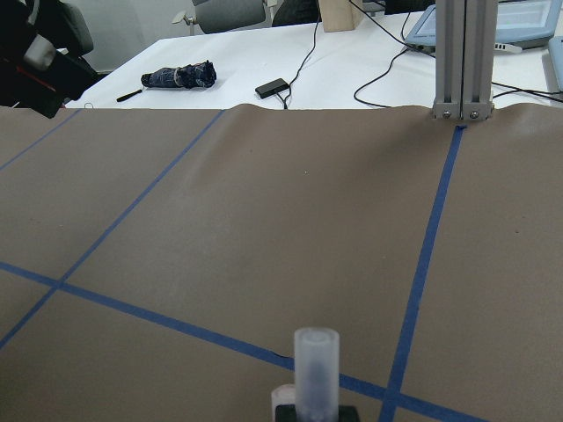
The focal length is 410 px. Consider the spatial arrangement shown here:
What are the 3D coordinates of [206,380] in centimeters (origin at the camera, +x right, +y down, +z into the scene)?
(-6.5, 14.7, 34.9)

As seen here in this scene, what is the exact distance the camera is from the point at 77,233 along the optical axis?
22.04 inches

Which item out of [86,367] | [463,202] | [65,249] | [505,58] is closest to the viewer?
[86,367]

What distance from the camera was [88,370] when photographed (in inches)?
15.24

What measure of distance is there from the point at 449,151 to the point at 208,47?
109.5 centimetres

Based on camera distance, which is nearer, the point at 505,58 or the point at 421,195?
the point at 421,195

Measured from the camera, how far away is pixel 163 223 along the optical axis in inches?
20.73

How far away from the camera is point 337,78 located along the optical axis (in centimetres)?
94.9

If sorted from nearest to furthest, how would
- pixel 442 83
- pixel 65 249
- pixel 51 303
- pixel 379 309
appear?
pixel 379 309, pixel 51 303, pixel 442 83, pixel 65 249

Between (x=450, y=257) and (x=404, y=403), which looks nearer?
(x=404, y=403)

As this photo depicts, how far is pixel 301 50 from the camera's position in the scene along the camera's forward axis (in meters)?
1.13

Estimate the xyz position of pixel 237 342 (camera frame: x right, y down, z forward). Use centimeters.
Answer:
(-4.1, 12.1, 36.9)

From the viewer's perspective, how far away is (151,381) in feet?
1.19

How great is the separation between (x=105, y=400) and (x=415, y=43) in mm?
920

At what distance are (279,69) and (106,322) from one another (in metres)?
0.84

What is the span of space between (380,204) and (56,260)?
0.41m

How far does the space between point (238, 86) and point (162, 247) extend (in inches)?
26.75

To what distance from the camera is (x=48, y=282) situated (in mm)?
498

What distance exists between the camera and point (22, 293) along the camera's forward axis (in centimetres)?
49.4

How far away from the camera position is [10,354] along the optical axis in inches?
16.75

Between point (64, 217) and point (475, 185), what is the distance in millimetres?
553

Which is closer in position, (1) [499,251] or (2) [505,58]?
(1) [499,251]

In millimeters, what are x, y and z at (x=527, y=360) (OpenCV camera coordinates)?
(180, 111, 296)
